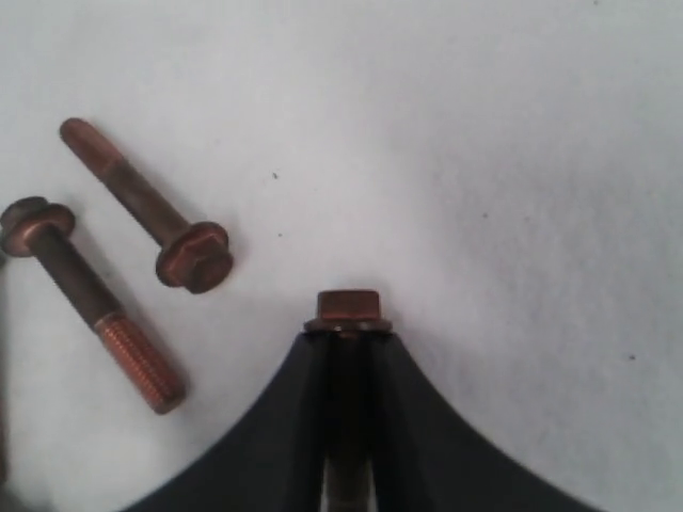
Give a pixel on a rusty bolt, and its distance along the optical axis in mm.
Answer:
[350, 309], 112 mm

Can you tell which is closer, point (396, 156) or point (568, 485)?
point (568, 485)

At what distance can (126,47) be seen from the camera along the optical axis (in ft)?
0.539

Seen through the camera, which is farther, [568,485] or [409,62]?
[409,62]

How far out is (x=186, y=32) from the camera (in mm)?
159

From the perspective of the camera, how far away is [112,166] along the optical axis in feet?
0.466

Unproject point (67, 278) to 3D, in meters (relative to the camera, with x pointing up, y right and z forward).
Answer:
(-0.012, -0.070, 0.136)

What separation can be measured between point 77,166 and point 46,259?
0.033 m

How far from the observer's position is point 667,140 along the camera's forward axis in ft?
0.375

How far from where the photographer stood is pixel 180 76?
156 millimetres

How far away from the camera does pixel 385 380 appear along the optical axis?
0.307 feet

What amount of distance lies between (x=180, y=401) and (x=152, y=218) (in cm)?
4.6

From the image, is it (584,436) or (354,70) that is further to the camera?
(354,70)

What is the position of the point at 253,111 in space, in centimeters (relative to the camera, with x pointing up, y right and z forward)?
(3.4, -2.5, 14.6)

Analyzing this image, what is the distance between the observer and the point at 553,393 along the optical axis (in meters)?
0.110

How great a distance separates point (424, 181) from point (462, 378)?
0.046 m

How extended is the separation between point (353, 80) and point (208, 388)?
87mm

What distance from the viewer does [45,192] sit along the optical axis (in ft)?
0.526
